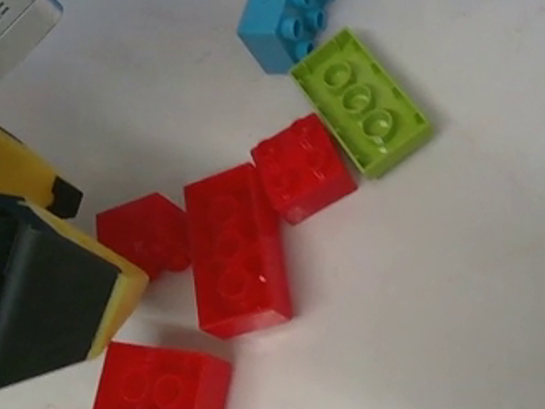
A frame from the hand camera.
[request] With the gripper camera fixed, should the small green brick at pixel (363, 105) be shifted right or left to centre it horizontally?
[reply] Left.
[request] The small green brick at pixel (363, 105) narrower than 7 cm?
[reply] Yes.
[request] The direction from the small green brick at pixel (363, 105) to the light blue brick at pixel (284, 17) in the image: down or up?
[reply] Up.
